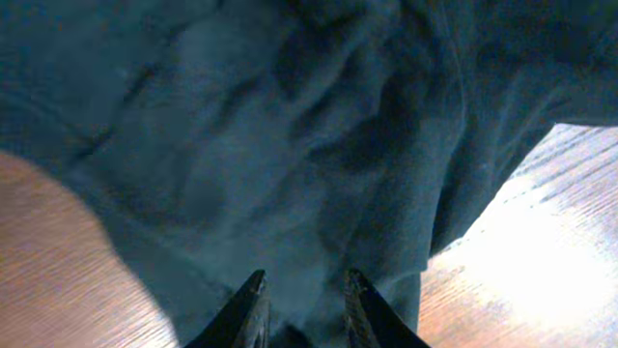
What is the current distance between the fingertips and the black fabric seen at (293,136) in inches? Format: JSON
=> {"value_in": 2.6}
